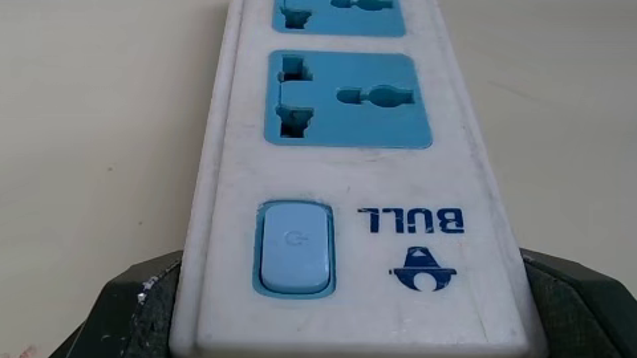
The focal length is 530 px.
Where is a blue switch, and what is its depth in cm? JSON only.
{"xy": [295, 251], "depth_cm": 8.4}
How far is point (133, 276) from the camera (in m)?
0.077
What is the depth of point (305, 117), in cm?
10.9
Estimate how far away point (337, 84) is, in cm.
11.3
